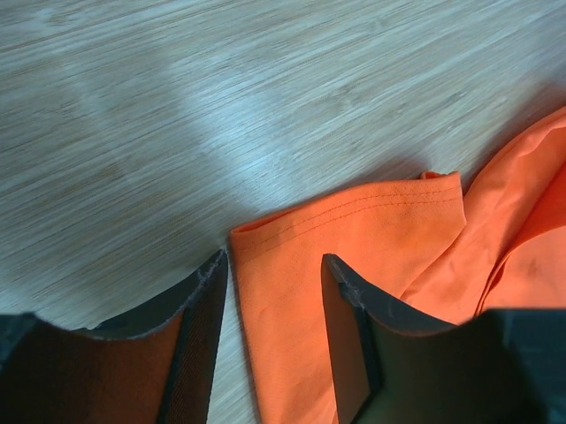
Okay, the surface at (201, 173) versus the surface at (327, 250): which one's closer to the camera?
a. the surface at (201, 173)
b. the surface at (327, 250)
a
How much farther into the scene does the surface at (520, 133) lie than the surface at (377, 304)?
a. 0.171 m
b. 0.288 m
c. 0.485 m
a
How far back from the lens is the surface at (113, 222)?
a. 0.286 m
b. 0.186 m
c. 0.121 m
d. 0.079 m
c
